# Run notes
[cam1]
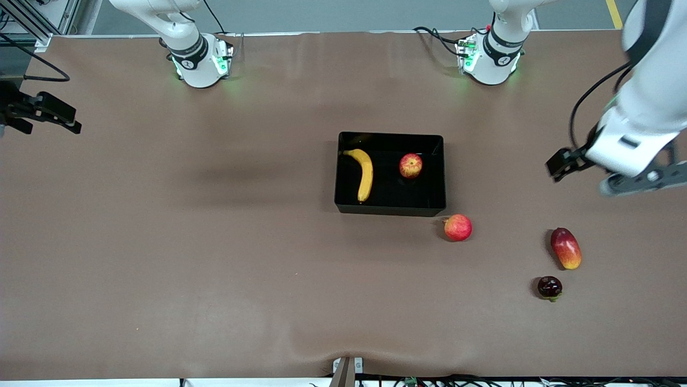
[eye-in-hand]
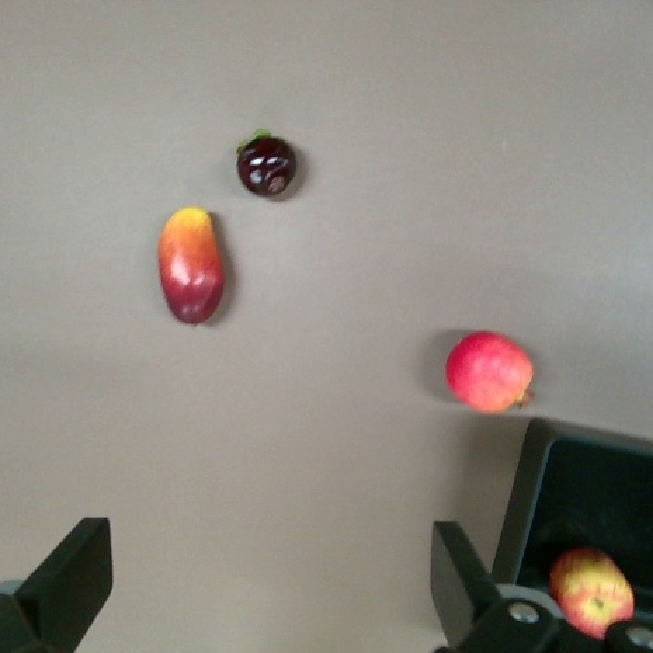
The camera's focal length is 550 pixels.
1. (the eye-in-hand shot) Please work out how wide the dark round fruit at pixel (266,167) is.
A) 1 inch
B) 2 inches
B)
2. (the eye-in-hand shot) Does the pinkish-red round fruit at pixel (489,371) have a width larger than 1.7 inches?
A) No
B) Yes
B)
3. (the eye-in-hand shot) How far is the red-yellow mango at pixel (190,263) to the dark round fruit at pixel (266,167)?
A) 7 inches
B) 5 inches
B)
